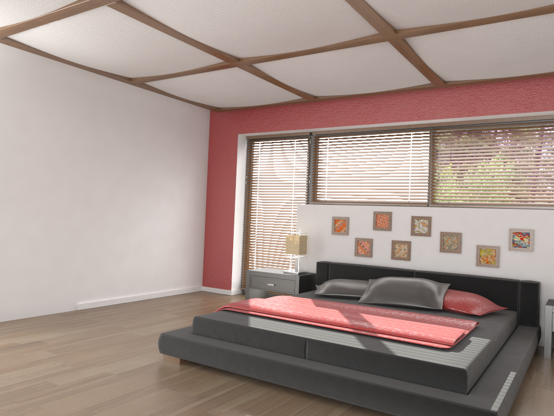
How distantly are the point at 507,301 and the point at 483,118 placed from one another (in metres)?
1.79

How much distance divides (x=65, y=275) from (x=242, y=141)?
2764 millimetres

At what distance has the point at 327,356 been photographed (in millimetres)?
2820

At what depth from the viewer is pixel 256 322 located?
3294 mm

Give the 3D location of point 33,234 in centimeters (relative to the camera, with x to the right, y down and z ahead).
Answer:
(-229, 25, 451)

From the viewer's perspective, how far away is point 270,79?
4.65m

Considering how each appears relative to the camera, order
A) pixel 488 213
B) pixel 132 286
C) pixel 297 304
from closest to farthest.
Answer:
pixel 297 304, pixel 488 213, pixel 132 286

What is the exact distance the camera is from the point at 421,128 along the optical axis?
5189 mm

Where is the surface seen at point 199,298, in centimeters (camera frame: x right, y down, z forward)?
(-95, 111, 588)

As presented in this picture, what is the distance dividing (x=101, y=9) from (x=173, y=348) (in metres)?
2.35

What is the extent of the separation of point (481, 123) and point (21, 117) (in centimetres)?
443

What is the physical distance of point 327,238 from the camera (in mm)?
5408

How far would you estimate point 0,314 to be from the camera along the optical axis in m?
4.27

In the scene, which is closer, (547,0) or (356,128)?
(547,0)

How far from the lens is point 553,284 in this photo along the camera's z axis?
4.20 m

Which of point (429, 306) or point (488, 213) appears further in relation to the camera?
point (488, 213)

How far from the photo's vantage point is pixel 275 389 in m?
2.88

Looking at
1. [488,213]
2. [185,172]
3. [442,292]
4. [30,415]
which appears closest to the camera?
[30,415]

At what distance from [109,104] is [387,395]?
4171mm

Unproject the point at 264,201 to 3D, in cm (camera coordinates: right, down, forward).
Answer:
(-16, -9, 625)

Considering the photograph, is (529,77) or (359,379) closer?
(359,379)

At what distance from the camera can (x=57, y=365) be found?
3145 mm

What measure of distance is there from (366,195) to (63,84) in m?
3.39
